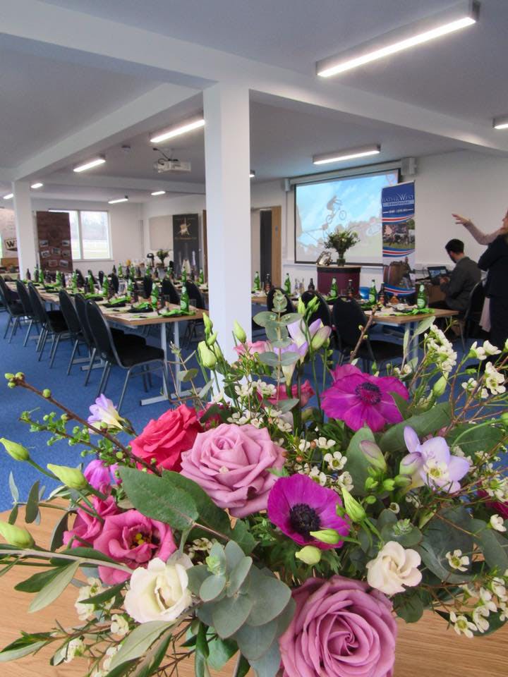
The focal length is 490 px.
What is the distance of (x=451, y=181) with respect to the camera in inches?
329

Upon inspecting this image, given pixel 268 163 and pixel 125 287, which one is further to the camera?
pixel 268 163

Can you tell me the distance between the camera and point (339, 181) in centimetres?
1034

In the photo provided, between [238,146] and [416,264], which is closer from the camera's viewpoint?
[238,146]

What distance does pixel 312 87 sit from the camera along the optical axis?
172 inches

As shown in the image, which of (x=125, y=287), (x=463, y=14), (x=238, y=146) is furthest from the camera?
(x=125, y=287)

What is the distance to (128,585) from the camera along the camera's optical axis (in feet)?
1.44

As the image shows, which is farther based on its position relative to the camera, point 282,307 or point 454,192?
point 454,192

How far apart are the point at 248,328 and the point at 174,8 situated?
2208 millimetres

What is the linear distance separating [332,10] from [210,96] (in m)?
1.11

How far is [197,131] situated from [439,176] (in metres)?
4.47

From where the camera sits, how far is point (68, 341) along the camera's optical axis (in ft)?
23.6

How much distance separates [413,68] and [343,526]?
4.81 metres

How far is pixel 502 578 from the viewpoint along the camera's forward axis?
0.44 meters

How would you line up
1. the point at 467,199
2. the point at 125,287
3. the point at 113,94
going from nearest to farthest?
the point at 113,94 → the point at 125,287 → the point at 467,199

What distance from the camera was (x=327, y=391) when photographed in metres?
0.57

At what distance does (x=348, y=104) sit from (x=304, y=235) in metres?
6.47

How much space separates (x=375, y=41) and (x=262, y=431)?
12.8 ft

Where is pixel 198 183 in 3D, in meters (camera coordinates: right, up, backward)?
(-1.36, 3.81, -12.02)

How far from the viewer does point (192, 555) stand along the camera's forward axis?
1.53ft

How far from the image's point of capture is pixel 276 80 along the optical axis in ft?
13.5

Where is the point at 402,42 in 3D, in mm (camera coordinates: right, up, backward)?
(1055, 2102, -3473)

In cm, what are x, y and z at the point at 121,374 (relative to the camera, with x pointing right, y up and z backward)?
(-146, -39, -541)
